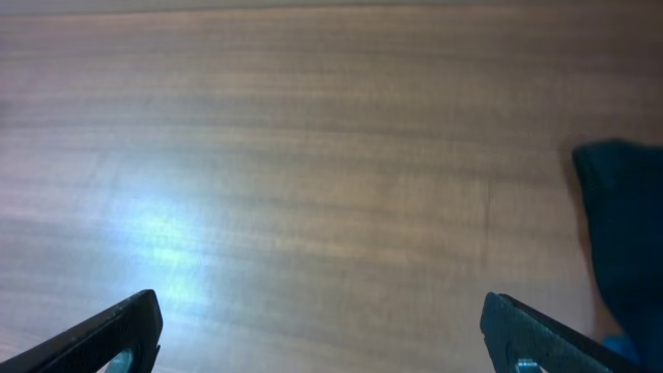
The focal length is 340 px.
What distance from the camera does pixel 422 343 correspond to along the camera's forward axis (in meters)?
0.299

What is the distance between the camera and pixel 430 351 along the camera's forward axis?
29.5 centimetres

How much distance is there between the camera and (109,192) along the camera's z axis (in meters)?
0.416

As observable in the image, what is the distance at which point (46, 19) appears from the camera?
1.970ft

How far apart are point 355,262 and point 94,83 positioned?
0.481 metres

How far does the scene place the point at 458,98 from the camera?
1.338ft

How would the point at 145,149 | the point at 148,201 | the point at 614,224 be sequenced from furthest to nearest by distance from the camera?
the point at 145,149 > the point at 148,201 > the point at 614,224

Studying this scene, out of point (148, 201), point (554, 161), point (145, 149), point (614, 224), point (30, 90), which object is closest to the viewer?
point (614, 224)

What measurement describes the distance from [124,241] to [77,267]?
58 mm

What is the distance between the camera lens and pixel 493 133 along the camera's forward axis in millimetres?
381

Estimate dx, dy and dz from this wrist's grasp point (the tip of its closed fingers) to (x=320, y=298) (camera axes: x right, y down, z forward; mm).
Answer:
(-7, 76, 232)

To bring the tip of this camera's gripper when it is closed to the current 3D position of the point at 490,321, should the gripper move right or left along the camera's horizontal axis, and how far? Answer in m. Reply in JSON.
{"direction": "right", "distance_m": 0.045}

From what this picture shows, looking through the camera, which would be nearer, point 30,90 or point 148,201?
point 148,201

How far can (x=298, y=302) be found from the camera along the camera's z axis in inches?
12.92

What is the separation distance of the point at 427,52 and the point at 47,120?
1.809 feet

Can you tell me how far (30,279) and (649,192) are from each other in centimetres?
64.1

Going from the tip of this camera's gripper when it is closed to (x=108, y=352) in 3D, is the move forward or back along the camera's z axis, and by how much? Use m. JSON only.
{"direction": "back", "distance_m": 0.023}

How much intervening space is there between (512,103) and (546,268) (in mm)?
195

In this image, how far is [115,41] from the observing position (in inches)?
21.48

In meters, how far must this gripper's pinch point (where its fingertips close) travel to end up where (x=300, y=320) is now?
0.246

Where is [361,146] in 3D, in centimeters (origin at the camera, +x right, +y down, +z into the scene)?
(3.8, -4.5, 39.7)

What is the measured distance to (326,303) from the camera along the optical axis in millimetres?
324

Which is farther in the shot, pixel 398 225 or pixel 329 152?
pixel 329 152

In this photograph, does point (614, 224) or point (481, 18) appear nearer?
point (614, 224)

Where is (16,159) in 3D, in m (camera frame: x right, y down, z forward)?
(-0.433, -0.036, 0.462)

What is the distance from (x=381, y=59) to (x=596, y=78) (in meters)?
0.256

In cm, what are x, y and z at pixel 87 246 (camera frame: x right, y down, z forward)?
(-27.9, 7.0, 38.6)
